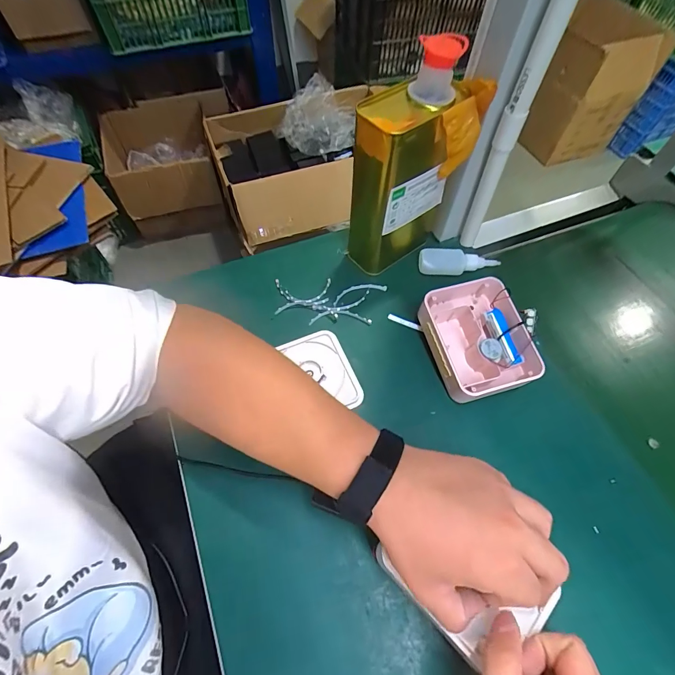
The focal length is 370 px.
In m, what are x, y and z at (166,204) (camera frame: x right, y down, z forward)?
(-0.619, -0.481, 1.348)

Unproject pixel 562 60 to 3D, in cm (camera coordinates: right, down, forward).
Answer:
(84.3, -103.7, 139.7)

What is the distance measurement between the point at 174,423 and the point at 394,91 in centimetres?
40.3

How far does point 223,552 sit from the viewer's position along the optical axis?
36.6 centimetres

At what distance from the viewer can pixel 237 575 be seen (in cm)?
35.7

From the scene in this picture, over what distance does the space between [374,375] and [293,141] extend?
1.116 meters

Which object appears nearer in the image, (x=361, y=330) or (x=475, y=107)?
(x=475, y=107)

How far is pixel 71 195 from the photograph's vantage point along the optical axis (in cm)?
90.3

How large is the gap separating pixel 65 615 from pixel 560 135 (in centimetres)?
211.2

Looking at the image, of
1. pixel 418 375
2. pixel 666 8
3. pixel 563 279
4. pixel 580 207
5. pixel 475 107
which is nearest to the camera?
pixel 475 107

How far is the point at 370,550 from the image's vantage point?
0.347 m

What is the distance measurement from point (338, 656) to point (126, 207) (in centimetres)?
144.9

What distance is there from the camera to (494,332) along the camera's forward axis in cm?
43.3

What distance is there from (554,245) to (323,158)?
89.0 cm

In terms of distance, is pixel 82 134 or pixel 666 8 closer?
pixel 82 134

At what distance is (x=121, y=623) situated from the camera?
1.076 ft

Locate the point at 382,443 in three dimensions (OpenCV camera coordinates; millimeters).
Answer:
(35, 82, 289)

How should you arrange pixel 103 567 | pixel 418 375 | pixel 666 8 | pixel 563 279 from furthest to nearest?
pixel 666 8
pixel 563 279
pixel 418 375
pixel 103 567

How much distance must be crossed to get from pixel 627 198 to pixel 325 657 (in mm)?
864

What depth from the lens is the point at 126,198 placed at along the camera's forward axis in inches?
51.34

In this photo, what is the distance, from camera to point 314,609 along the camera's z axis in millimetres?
336

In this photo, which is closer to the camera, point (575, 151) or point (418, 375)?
point (418, 375)

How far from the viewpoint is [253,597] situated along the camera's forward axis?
0.348 metres
